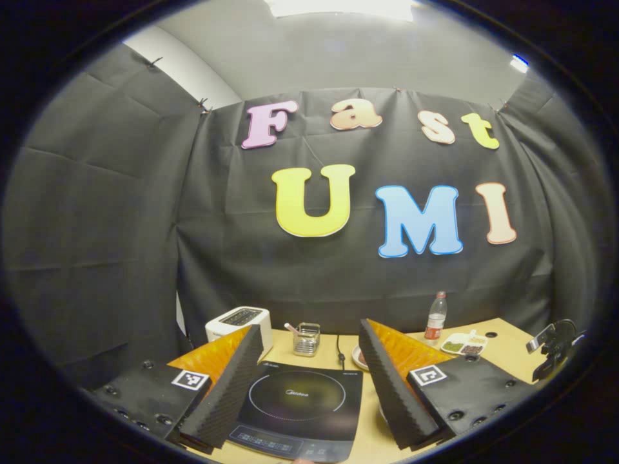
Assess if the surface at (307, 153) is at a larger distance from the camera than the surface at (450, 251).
yes
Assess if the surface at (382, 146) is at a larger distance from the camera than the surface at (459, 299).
yes
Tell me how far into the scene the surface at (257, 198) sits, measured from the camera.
approximately 34.9 inches
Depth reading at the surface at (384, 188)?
approximately 31.5 inches
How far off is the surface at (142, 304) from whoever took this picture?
approximately 23.6 inches
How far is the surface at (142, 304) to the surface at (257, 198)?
approximately 29.7 inches
